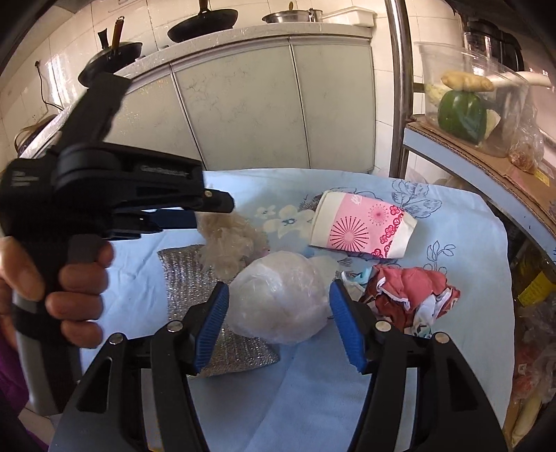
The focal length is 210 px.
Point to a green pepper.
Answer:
(462, 115)

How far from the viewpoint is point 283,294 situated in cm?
11.3

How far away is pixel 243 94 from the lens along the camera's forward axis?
588mm

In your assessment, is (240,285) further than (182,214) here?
No

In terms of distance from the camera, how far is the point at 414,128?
289 mm

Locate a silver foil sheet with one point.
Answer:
[184, 278]

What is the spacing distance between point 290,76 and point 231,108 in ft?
0.772

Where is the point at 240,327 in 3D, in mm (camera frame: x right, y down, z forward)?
(-24, 60, 121)

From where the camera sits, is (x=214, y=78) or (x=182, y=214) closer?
(x=182, y=214)

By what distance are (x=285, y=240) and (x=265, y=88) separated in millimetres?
625

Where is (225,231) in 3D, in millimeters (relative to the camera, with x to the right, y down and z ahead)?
(-46, 1, 180)

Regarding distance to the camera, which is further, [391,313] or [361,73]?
[361,73]

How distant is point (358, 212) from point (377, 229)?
21 millimetres

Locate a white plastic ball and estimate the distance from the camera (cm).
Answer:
(281, 299), 11.3 cm

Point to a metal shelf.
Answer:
(470, 173)

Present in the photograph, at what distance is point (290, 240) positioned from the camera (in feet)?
0.668

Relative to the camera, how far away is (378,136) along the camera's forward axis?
34.45 inches

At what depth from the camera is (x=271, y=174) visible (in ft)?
0.884

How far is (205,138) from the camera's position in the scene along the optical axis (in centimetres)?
63.7

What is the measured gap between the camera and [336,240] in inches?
6.77

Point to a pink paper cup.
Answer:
[365,229]

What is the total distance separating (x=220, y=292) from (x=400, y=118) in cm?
40.8
